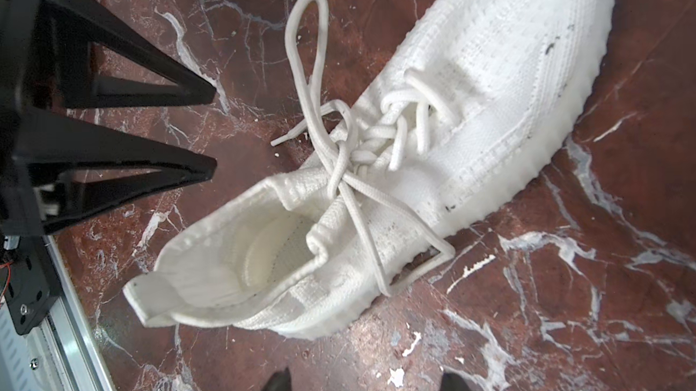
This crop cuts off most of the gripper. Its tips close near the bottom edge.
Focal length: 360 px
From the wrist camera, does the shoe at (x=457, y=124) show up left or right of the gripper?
right

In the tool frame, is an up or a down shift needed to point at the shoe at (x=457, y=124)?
up

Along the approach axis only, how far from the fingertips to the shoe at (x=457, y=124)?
9.6 centimetres

